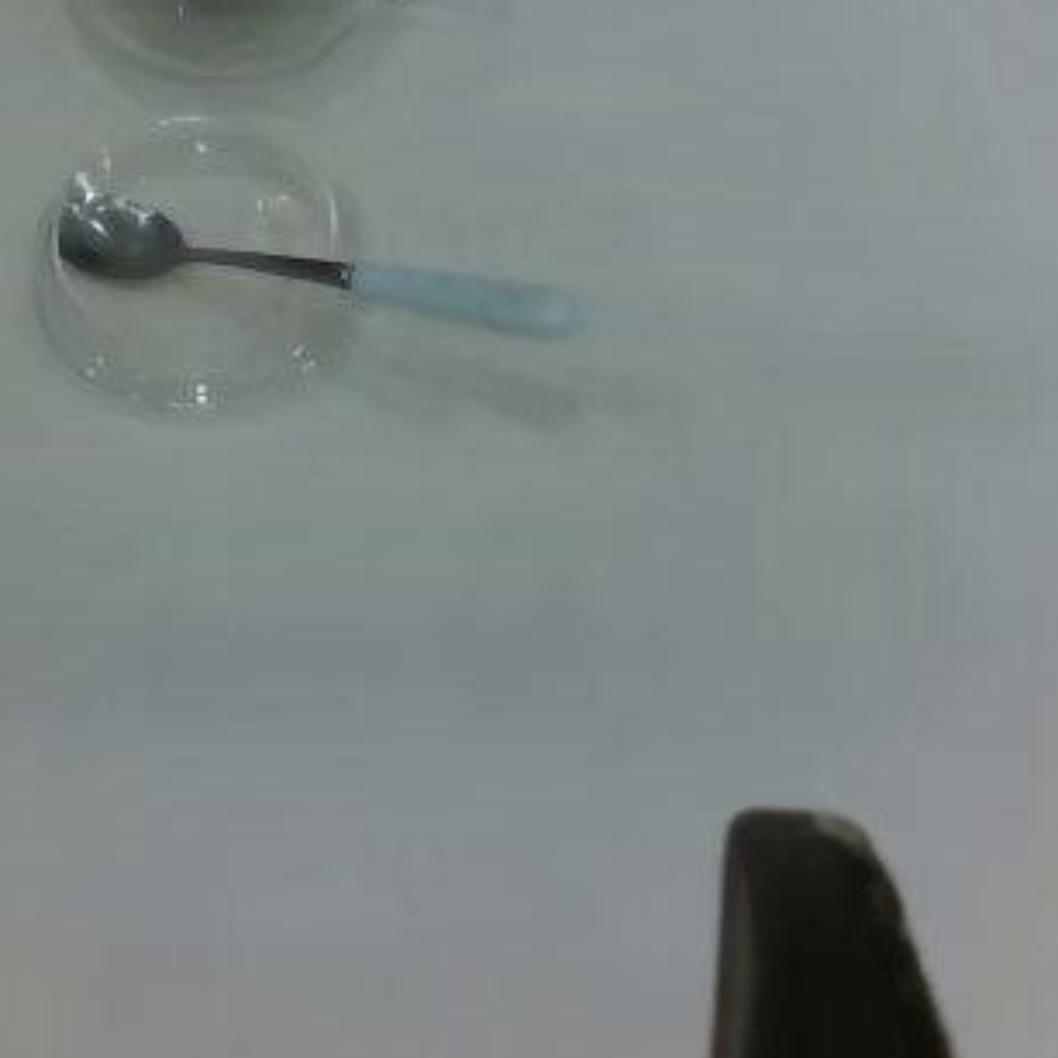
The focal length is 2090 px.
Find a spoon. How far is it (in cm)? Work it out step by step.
Position in the image: (115, 236)
Edge pixels: (57, 221), (560, 337)
Span in pixels = √((560 - 57)² + (337 - 221)²) = 516 px
Actual span ≈ 13.5 cm
Depth = focal length × actual span / span in pixels = 2090 × 13.5 / 516 = 54.7 cm
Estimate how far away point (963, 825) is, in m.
0.477
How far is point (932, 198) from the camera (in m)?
0.560
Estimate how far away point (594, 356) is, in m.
0.537
